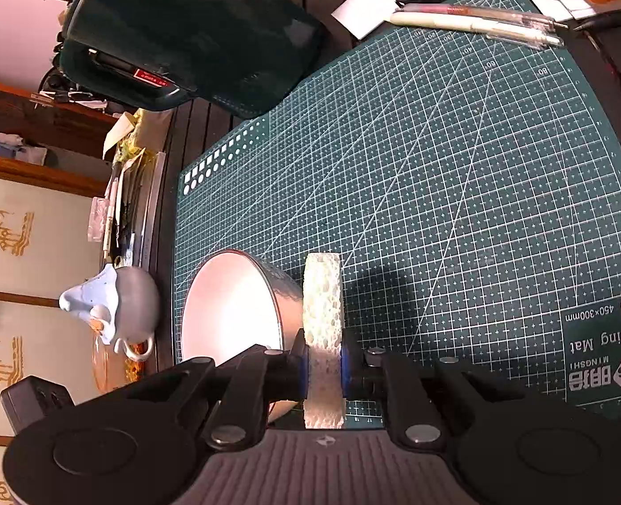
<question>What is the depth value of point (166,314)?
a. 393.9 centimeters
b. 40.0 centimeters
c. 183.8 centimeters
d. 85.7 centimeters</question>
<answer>b</answer>
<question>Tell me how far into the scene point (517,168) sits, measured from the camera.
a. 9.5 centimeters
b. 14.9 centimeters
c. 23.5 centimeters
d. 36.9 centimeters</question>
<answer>b</answer>
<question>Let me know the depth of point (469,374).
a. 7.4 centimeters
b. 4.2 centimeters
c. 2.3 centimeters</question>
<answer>a</answer>
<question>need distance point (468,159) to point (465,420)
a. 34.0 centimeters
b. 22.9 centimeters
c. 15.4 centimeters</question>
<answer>c</answer>
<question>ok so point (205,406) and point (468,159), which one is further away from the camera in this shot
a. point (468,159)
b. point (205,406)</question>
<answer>a</answer>
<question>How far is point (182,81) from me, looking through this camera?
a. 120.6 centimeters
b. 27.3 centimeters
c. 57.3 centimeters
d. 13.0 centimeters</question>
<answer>b</answer>
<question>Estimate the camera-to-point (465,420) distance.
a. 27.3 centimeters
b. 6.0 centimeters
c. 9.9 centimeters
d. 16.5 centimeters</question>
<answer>b</answer>
